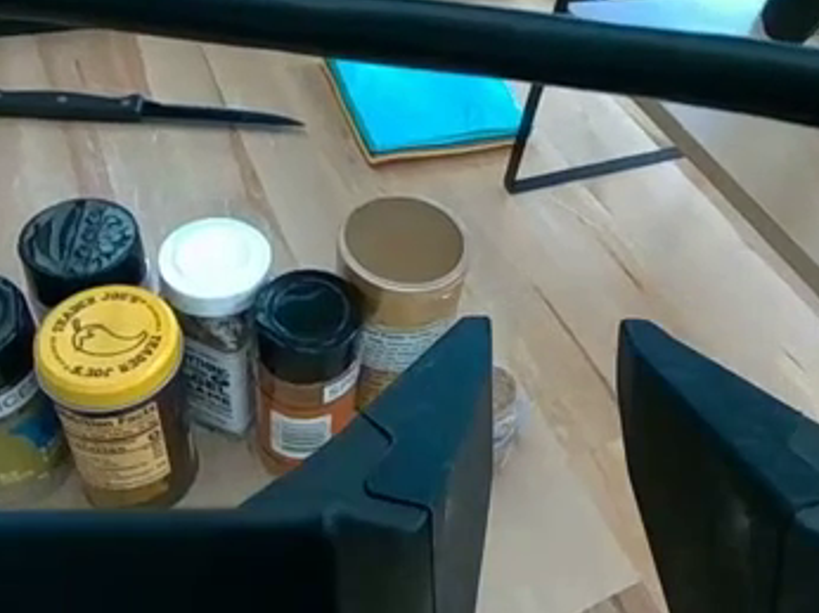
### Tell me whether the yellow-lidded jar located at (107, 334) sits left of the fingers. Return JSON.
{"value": true}

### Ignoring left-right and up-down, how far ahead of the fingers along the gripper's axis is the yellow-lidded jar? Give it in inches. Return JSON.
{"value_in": 5.9}

